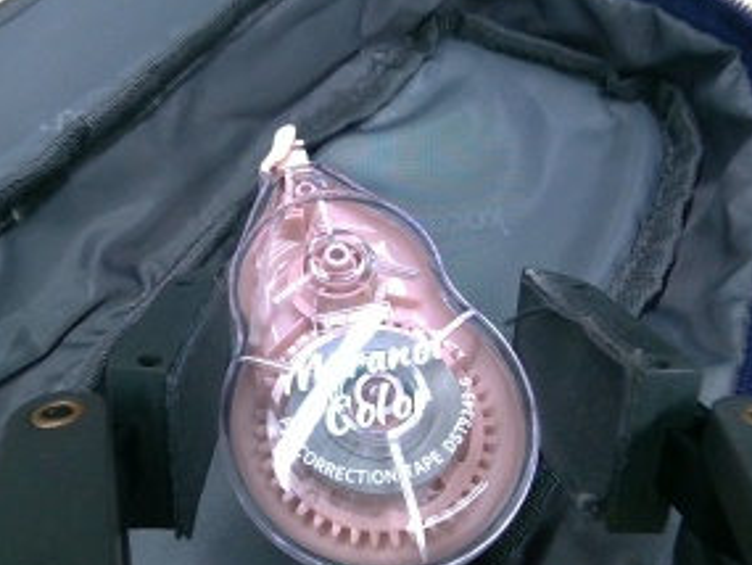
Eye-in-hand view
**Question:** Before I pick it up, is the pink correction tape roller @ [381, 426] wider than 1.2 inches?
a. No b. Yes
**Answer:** b

